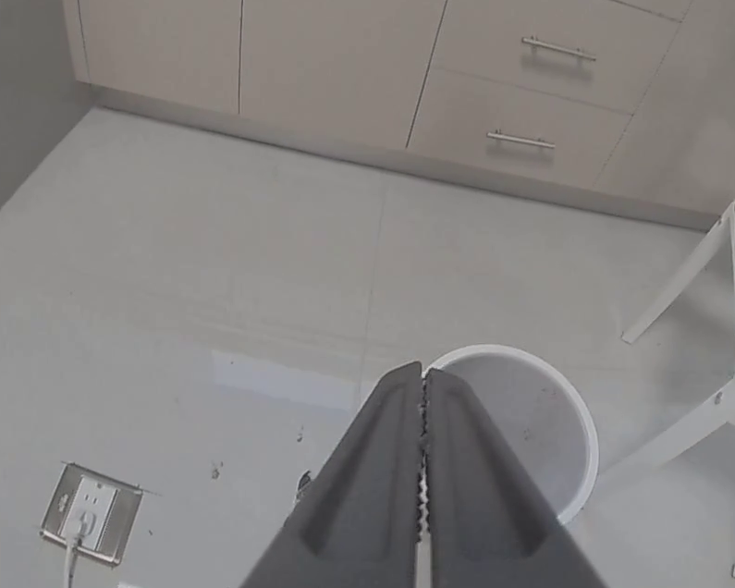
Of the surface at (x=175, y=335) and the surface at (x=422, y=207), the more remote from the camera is the surface at (x=422, y=207).
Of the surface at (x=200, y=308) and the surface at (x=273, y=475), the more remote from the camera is the surface at (x=200, y=308).
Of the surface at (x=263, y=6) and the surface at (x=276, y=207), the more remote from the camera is the surface at (x=276, y=207).
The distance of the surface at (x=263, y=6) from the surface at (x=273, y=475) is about 78 centimetres.
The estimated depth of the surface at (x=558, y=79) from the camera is 81 centimetres.
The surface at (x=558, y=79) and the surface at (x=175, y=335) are 84 centimetres apart.
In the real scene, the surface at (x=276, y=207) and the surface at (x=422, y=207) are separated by 32 centimetres, point to point.
